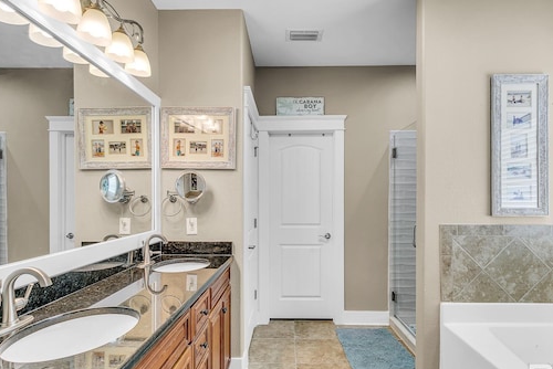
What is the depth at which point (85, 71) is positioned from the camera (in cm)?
168

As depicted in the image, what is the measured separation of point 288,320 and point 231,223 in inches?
62.7

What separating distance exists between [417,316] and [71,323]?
6.57 ft

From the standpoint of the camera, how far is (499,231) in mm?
2066

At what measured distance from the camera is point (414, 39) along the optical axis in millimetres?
2984

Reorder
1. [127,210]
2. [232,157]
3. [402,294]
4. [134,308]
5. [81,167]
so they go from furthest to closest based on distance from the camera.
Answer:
[402,294] > [232,157] > [127,210] > [81,167] > [134,308]

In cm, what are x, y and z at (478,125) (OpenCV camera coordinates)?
(130, -38, 212)

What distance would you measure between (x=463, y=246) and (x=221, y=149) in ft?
5.80

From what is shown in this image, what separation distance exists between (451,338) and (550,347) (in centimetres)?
61

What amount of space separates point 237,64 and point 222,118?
1.37ft

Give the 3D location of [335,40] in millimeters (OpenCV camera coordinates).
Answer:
(531, -1280, 3015)

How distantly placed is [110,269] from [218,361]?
0.83 meters

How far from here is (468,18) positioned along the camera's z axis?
7.10 ft

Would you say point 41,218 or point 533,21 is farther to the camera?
point 533,21

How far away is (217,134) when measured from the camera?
8.09ft

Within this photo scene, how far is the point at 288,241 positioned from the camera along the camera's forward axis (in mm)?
3501

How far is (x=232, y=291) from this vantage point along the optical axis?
2.43m

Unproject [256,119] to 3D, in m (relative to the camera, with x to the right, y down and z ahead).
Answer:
(-0.19, -0.62, 3.28)

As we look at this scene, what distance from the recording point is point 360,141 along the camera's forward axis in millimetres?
3484

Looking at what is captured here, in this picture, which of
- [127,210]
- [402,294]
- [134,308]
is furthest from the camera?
[402,294]

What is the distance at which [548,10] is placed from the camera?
2155 mm

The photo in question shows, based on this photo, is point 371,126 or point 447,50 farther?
point 371,126

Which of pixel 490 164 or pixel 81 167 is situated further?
pixel 490 164
